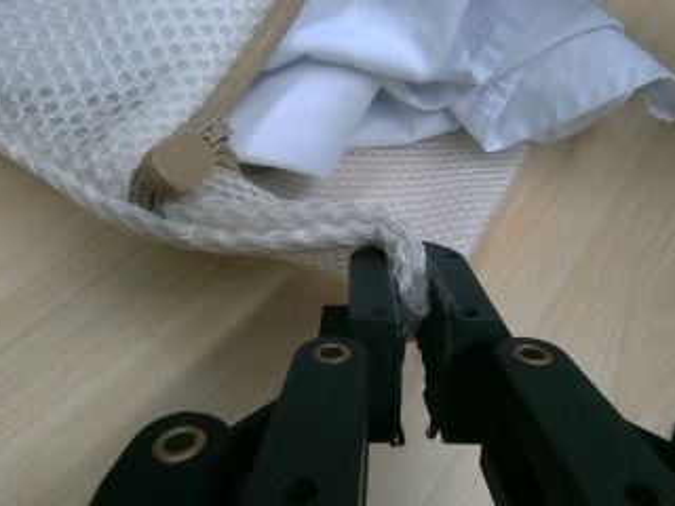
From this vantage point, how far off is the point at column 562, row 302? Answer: 15.4cm
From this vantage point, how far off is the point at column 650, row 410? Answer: 14.0cm
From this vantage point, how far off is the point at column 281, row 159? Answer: 10.9cm
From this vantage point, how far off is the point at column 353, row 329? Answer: 7.6cm
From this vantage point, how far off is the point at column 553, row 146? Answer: 19.2cm
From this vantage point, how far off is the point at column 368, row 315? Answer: 7.6cm
